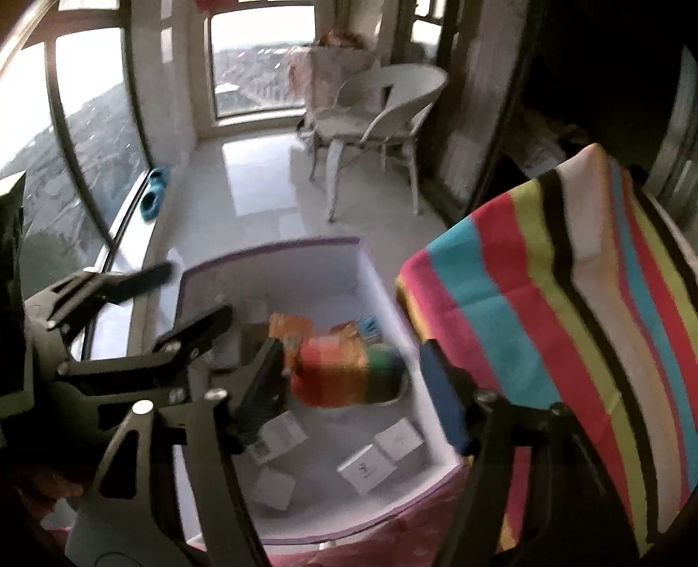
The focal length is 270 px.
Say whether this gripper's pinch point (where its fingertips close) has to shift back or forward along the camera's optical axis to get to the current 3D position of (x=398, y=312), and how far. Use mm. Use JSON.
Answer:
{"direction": "forward", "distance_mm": 158}

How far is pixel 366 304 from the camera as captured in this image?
38.5cm

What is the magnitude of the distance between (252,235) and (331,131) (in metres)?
0.602

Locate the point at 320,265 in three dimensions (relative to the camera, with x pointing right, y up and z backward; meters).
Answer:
(-0.041, 0.016, -0.386)

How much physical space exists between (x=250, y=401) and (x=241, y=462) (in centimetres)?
27.8

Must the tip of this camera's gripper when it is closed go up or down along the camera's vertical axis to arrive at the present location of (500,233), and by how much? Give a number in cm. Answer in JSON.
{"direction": "up", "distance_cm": 9.4}

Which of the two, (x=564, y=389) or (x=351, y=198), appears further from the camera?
(x=351, y=198)

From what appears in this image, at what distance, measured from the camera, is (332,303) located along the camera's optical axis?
402 millimetres

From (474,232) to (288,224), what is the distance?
43.30 inches

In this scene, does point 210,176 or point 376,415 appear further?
point 210,176

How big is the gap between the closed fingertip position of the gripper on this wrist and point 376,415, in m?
0.213

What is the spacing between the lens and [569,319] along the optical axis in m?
0.258

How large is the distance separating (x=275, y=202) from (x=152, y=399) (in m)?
1.438

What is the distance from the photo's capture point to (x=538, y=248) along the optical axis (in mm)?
304

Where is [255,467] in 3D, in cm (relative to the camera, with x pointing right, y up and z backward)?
(-11.4, -23.2, -25.2)

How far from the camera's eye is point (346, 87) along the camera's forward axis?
3.962 ft

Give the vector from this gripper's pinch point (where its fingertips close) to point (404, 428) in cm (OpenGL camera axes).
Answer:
(6.4, -14.2, -14.9)

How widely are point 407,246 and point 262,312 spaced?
3.226 ft

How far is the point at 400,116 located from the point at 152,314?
1.287 meters

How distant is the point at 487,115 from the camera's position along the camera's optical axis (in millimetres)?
898

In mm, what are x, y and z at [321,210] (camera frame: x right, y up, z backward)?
(-145, 348, -1368)

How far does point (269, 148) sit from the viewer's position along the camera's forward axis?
6.159 ft

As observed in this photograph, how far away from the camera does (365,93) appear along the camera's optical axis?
1239 mm

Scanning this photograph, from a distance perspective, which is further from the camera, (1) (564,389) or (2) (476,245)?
(2) (476,245)

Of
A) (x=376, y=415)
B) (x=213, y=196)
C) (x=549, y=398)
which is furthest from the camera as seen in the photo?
(x=213, y=196)

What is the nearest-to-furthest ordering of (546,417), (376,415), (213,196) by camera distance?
(546,417) < (376,415) < (213,196)

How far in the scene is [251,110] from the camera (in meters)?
2.173
